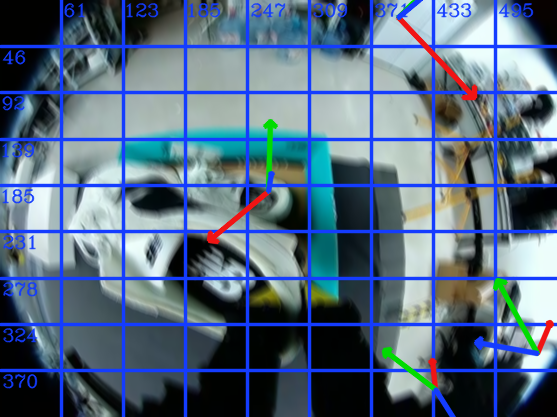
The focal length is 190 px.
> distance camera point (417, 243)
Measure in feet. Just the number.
4.3
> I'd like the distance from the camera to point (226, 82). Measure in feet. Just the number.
4.5
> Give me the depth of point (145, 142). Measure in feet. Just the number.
0.9
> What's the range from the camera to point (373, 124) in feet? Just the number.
4.8
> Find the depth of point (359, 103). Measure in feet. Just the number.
4.9
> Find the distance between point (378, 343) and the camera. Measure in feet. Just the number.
1.3
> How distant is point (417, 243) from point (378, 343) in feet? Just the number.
4.3
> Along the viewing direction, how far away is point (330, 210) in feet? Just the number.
1.0
